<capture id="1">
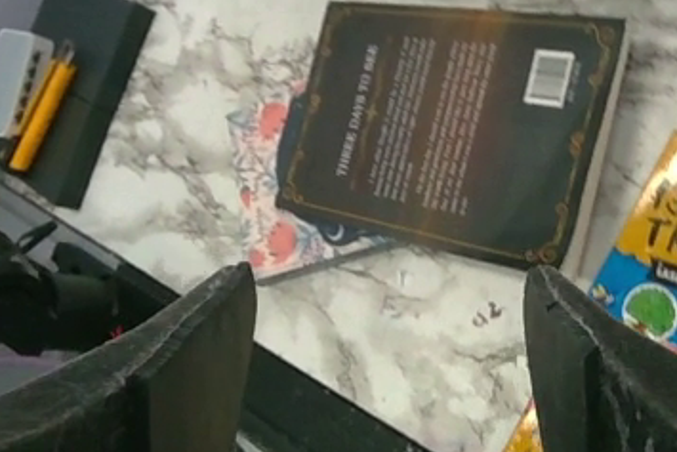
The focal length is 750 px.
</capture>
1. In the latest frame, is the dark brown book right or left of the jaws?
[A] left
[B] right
[B]
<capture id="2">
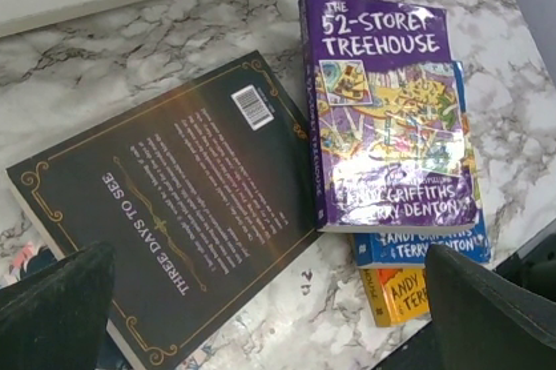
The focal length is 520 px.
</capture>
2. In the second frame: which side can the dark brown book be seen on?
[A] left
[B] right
[A]
